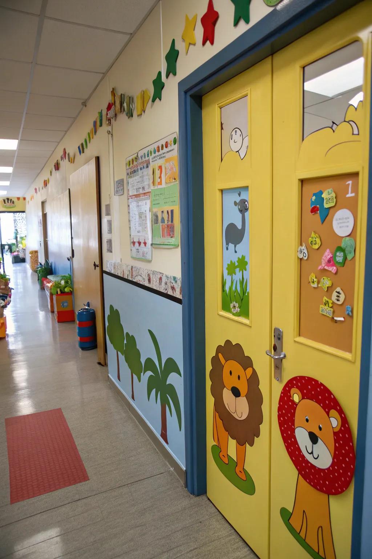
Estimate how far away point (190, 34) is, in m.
1.867
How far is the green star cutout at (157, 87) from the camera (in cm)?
227.0
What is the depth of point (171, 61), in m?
2.059
